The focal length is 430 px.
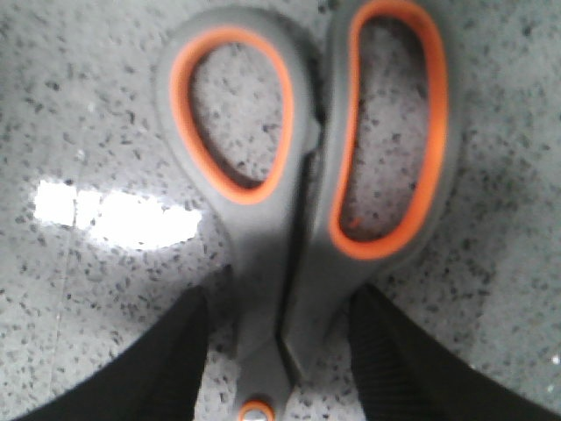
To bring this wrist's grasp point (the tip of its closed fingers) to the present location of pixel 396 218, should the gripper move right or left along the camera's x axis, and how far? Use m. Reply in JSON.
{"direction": "right", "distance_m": 0.031}

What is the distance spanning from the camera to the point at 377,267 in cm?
11.3

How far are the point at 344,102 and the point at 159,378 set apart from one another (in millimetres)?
75

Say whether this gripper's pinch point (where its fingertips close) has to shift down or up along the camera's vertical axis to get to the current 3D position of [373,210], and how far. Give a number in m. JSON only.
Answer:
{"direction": "up", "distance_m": 0.029}

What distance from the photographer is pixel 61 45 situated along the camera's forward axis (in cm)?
11.7

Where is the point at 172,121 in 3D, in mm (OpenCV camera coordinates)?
(-29, -20, 110)

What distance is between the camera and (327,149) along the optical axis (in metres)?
0.111

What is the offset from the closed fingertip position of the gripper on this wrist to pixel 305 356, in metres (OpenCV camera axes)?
(0.005, 0.011, 0.002)

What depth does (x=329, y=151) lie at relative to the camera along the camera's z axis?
0.363ft

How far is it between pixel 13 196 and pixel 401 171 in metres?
0.110

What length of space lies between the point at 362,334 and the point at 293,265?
25 millimetres

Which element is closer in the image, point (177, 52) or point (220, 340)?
point (177, 52)

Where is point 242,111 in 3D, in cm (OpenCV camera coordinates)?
(-1.1, -2.5, 11.8)

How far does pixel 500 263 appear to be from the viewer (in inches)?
4.84

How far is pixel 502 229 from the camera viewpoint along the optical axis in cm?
12.1

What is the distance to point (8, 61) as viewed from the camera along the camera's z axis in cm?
11.8

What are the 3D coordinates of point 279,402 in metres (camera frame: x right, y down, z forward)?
(-0.001, 0.057, 0.123)

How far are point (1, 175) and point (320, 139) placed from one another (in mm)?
91

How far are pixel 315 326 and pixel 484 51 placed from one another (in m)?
0.086

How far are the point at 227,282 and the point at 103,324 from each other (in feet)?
0.128

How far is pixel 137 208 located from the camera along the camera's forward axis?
123mm

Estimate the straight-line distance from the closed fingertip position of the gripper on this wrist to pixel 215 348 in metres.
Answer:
0.027

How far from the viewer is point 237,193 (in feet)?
0.366
